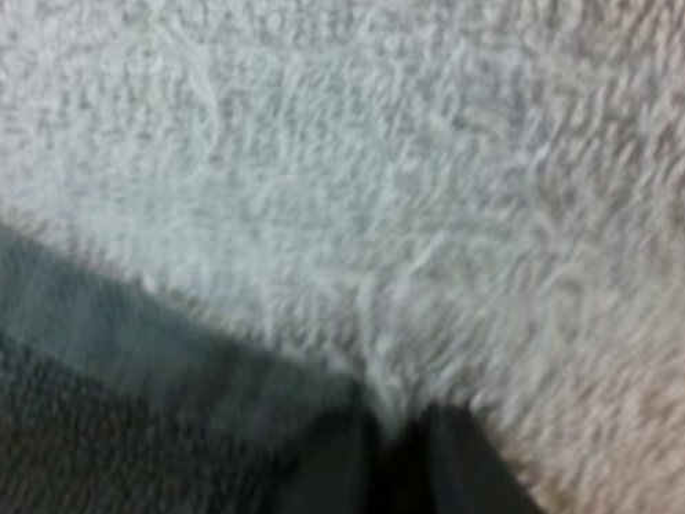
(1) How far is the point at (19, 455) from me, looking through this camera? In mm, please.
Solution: Somewhere near 107 millimetres.
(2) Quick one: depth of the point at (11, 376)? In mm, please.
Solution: It's 107 millimetres away.
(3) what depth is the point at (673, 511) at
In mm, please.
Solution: Maybe 103 millimetres.
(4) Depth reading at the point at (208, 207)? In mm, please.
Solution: I'd say 105 millimetres.
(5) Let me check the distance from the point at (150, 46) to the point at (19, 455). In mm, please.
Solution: The distance is about 54 millimetres.
